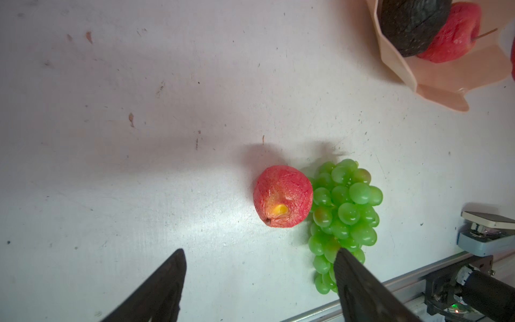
### Suppose a gap were cut just big enough for the grapes at column 345, row 212 to drop through. Could the loose apple be dropped through it?
no

### If the camera can't move and both are equally far away, which of the grapes at column 345, row 212 or the loose apple would need a more wide-angle setting to fill the picture?
the loose apple

### For a narrow frame that holds only half the photo, right or left, which half should go in so the grapes at column 345, row 212 is included?
right

### Were the photo reflected across its horizontal midline, where would the grapes at column 345, row 212 end up, right or left?
right

